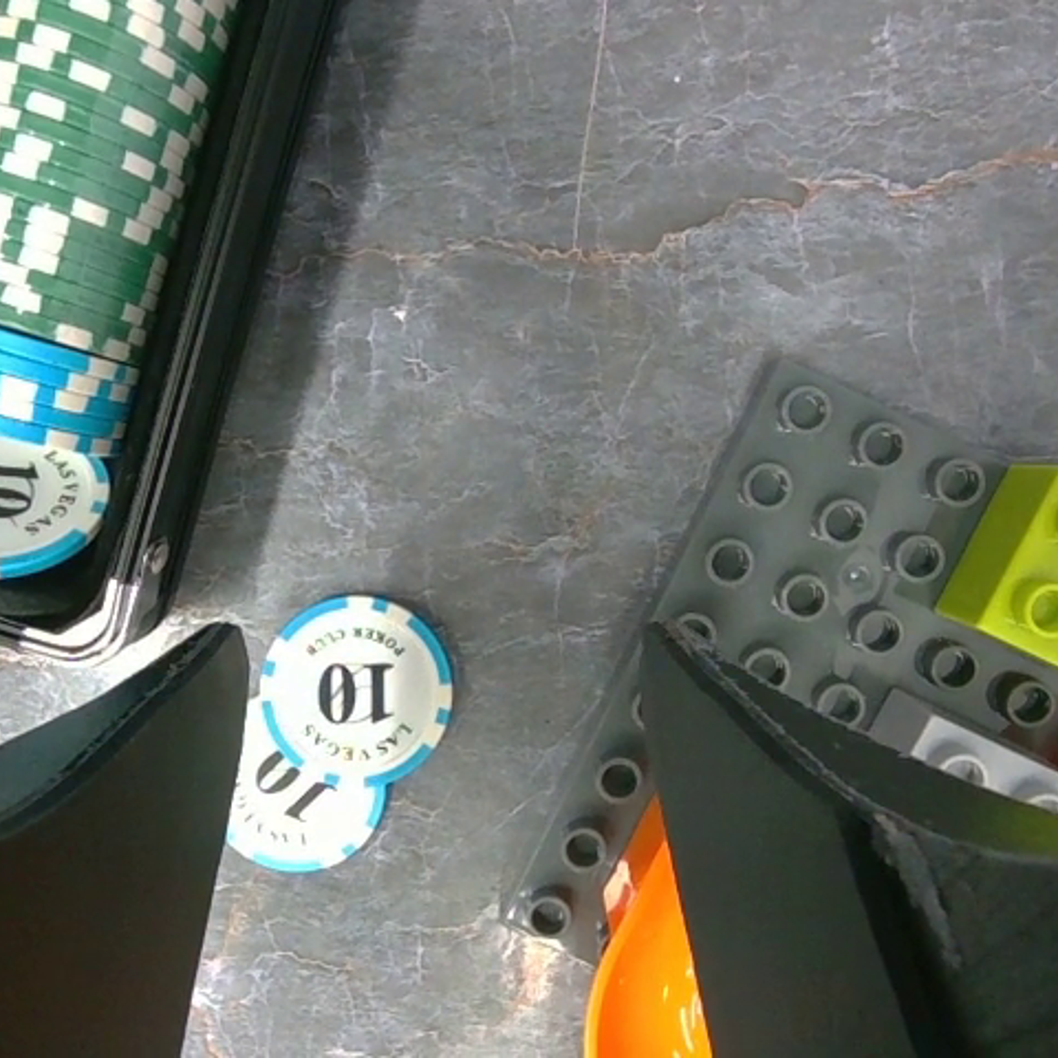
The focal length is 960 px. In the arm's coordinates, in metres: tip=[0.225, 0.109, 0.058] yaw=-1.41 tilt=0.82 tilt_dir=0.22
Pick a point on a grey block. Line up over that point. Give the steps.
Grey block: pixel (1003, 765)
Going straight down, the gripper lands at: (463, 599)
Error right in the picture ≈ 0.096 m
Error up in the picture ≈ -0.025 m
Picture right, in the arm's axes = (cos(yaw), sin(yaw)) = (cos(-1.41), sin(-1.41)) = (0.160, -0.987)
Picture up, in the arm's axes = (-sin(yaw), cos(yaw)) = (0.987, 0.160)
Move = error right × picture right + error up × picture up = 0.096 × (0.160, -0.987) + (-0.025) × (0.987, 0.160) = (-0.009, -0.099) m
Target = tip + move = (0.225, 0.109) + (-0.009, -0.099) = (0.216, 0.010) m
Distance to move = √((-0.009)² + (-0.099)²) = 0.099 m
Lined up to begin with (within 0.02 m)? 0.099 ≥ 0.02, so no
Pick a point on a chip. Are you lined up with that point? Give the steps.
Chip: pixel (355, 671)
Going straight down, the gripper lands at: (463, 599)
Error right in the picture ≈ -0.022 m
Error up in the picture ≈ -0.015 m
Picture right, in the arm's axes = (cos(yaw), sin(yaw)) = (cos(-1.41), sin(-1.41)) = (0.160, -0.987)
Picture up, in the arm's axes = (-sin(yaw), cos(yaw)) = (0.987, 0.160)
Move = error right × picture right + error up × picture up = -0.022 × (0.160, -0.987) + (-0.015) × (0.987, 0.160) = (-0.018, 0.019) m
Target = tip + move = (0.225, 0.109) + (-0.018, 0.019) = (0.207, 0.128) m
Distance to move = √((-0.018)² + 0.019²) = 0.026 m
Lined up (within 0.02 m)? 0.026 ≥ 0.02, so no
